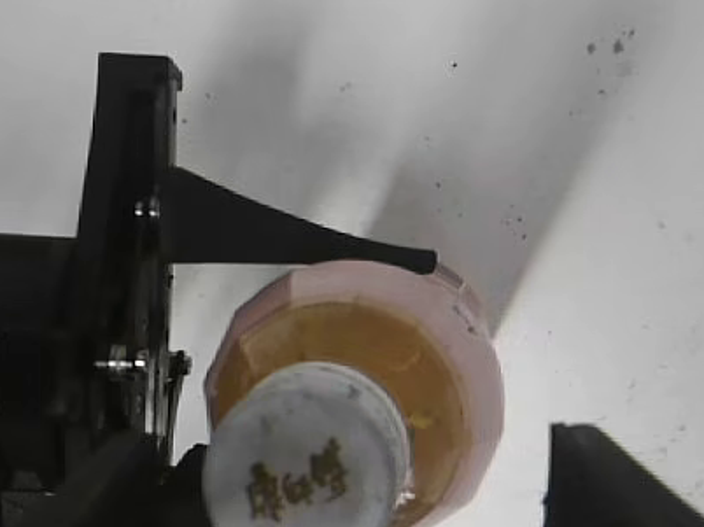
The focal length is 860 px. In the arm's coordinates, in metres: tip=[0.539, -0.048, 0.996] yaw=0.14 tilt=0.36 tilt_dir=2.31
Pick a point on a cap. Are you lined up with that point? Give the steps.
Cap: at (309, 470)
Spot straight below the gripper: (355, 492)
Error right in the image ≈ -0.007 m
Error up in the image ≈ 0.003 m
Image right, in the arm's axes = (cos(yaw), sin(yaw)) = (cos(0.14), sin(0.14)) = (0.990, 0.140)
Image up, in the arm's axes = (-sin(yaw), cos(yaw)) = (-0.140, 0.990)
Move = error right × image right + error up × image up = -0.007 × (0.990, 0.140) + 0.003 × (-0.140, 0.990) = (-0.007, 0.002) m
Target = tip + move = (0.539, -0.048) + (-0.007, 0.002) = (0.532, -0.046) m
Length of the move = √((-0.007)² + 0.002²) = 0.007 m
Lined up (within 0.02 m)? 0.007 < 0.02, so yes
